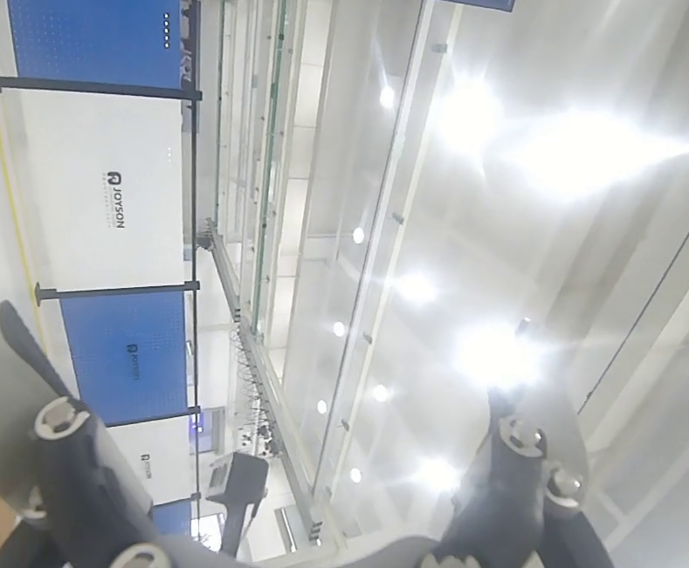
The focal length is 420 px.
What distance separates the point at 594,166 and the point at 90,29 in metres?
4.623

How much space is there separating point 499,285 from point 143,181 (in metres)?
4.217

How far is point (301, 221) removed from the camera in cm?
640.0

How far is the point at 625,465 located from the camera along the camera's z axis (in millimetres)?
5266

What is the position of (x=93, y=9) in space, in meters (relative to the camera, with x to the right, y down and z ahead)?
(-1.459, -1.610, 2.299)

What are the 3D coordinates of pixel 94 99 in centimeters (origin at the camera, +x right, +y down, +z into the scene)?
(-158.0, -117.5, 252.2)

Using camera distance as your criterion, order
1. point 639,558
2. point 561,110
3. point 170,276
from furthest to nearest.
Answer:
point 639,558 → point 561,110 → point 170,276

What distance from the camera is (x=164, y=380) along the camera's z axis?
3.676 m

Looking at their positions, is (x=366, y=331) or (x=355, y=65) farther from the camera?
(x=366, y=331)

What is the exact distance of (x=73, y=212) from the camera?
2776 millimetres

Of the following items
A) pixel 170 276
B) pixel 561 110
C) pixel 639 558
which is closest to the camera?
pixel 170 276

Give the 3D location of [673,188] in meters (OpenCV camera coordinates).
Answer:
(3.313, -0.956, 4.403)

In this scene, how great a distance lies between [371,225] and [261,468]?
5.277 metres

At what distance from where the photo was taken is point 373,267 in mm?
5779

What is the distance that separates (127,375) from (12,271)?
1.385 meters

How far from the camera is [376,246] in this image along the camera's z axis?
5.603 m

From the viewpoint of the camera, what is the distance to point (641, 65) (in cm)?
407.9

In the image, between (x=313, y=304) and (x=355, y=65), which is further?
(x=313, y=304)

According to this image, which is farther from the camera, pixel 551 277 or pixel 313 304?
pixel 313 304

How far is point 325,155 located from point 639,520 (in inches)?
233.76

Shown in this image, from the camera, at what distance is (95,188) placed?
2757 millimetres

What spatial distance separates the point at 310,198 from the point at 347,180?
70.2 cm

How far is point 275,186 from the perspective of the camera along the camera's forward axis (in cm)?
613.1
